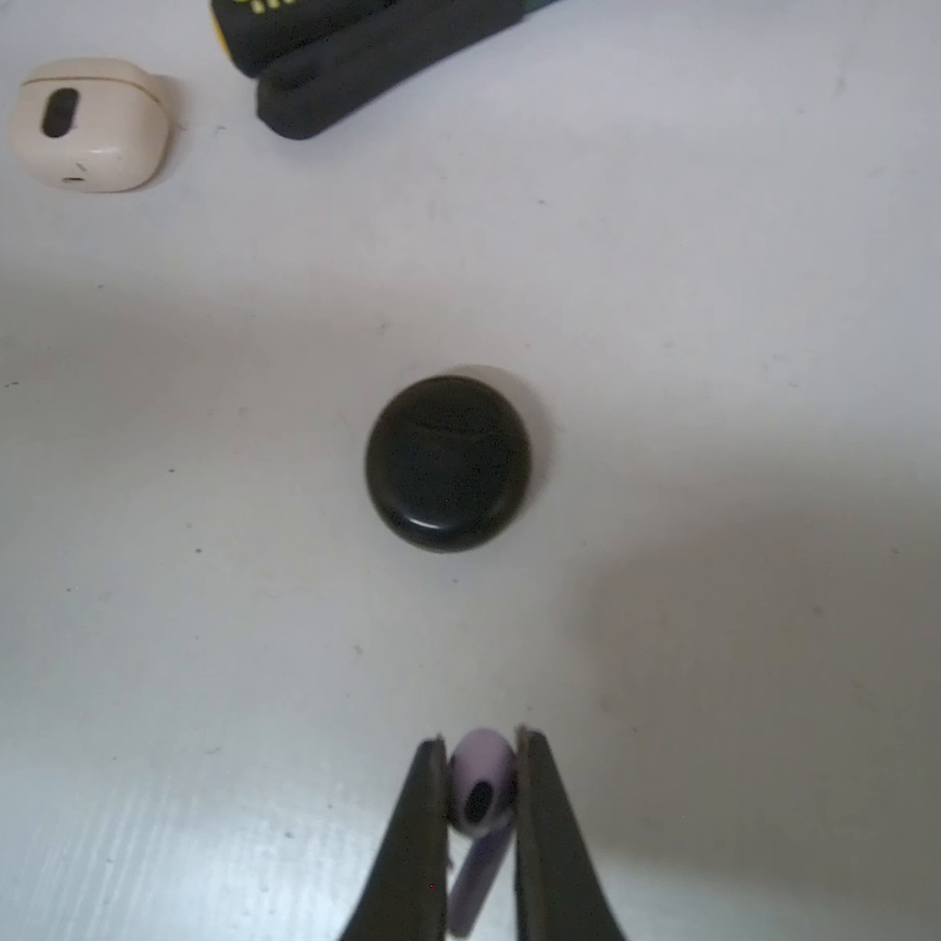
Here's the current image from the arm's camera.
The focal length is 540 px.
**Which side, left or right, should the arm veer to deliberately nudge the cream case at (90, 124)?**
left

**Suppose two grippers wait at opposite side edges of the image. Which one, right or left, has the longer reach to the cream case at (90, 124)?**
right

